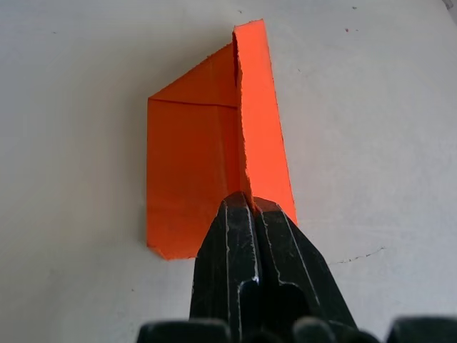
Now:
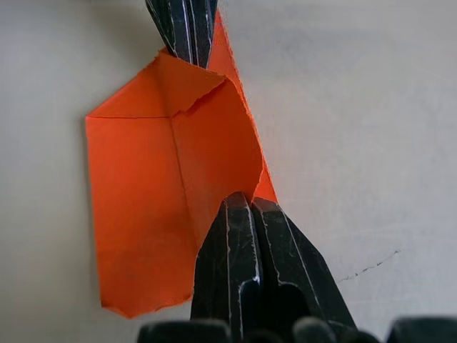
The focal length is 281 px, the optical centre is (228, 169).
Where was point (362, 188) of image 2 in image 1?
[360, 192]
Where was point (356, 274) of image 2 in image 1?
[350, 260]
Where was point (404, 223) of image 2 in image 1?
[392, 226]
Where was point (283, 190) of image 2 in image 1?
[296, 182]
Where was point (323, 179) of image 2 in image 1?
[328, 179]
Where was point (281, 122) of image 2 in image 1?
[298, 128]
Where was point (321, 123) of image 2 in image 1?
[331, 135]
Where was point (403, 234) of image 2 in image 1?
[390, 234]
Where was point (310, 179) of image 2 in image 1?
[318, 177]
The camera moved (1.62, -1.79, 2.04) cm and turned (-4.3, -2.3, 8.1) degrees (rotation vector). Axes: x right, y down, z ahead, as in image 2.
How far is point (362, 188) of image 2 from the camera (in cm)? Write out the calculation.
In image 1: (360, 192)
Lens distortion: small
With the camera's turn undone = (360, 192) rotated by (4.3, 2.3, -8.1) degrees = (374, 151)
Parallax in y = 151 − 188 = -37 px
Pixels from centre = 151 − 169 = -18 px
Depth = (focal length × move down − pixels from centre × move ahead) ÷ parallax = (281 × (-1.79) − (-18) × 2.04) ÷ (-37) = (-502.99 − (-36.72)) ÷ (-37) = -466.27 ÷ (-37) = 12.6 cm
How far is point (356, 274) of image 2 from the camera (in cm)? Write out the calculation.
In image 1: (350, 260)
Lens distortion: small
With the camera's turn undone = (350, 260) rotated by (4.3, 2.3, -8.1) degrees = (371, 220)
Parallax in y = 220 − 274 = -54 px
Pixels from centre = 220 − 169 = 51 px
Depth = (focal length × move down − pixels from centre × move ahead) ÷ parallax = (281 × (-1.79) − 51 × 2.04) ÷ (-54) = (-502.99 − 104.04) ÷ (-54) = -607.03 ÷ (-54) = 11.2 cm
